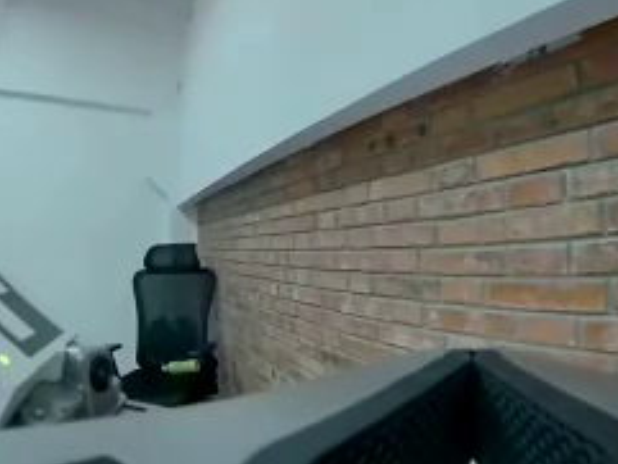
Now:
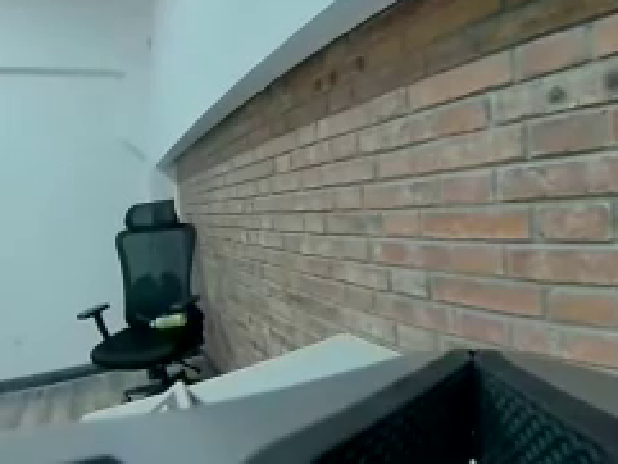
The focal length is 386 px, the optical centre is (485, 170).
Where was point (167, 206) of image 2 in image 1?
[188, 249]
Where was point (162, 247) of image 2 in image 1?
[180, 290]
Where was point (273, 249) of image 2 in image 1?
[307, 305]
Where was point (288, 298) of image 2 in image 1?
[322, 356]
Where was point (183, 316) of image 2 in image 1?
[197, 362]
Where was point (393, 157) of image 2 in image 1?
[456, 224]
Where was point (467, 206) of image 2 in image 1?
[539, 277]
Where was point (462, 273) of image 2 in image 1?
[530, 342]
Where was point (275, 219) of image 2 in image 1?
[313, 275]
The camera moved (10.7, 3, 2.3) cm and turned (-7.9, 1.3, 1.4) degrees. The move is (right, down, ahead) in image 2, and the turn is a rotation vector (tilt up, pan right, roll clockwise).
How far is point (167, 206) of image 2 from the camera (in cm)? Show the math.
In image 1: (188, 249)
Lens distortion: too large to triangulate
Depth ≈ 189.5 cm
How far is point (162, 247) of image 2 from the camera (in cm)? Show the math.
In image 1: (180, 290)
Lens distortion: too large to triangulate
Depth ≈ 181.9 cm
